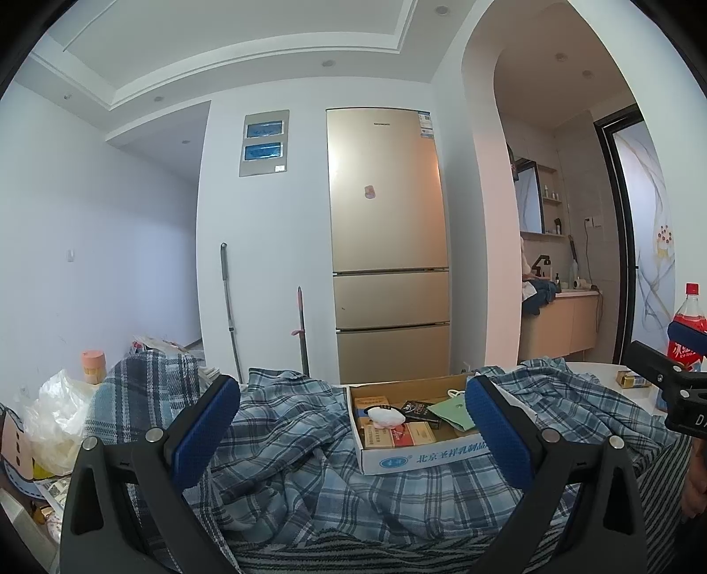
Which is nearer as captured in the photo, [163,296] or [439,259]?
[439,259]

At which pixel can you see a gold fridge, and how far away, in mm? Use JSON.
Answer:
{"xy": [388, 247], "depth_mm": 1170}

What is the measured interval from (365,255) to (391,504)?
3.388 feet

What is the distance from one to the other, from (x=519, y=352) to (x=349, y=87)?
2.190 metres

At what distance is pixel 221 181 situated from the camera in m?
1.584

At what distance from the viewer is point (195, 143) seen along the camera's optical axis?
2.205 meters

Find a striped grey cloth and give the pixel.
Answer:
(309, 552)

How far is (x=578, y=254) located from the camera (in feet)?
5.442

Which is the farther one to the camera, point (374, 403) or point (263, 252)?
point (263, 252)

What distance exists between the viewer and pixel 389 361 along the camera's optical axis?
121.0cm

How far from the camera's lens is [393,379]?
1.219 meters

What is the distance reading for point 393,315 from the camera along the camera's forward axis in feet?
3.922

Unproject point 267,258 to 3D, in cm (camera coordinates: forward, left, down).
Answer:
(165.3, 54.0, -24.6)

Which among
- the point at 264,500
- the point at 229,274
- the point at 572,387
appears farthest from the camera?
the point at 229,274

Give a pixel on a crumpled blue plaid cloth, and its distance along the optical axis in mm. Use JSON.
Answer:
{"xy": [291, 445], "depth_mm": 290}

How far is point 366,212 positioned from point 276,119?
1.148m

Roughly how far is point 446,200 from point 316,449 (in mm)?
1790

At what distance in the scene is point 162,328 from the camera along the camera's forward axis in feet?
8.864

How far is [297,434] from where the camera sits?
321 mm

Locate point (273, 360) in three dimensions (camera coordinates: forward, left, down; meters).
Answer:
(1.705, 0.523, 0.411)
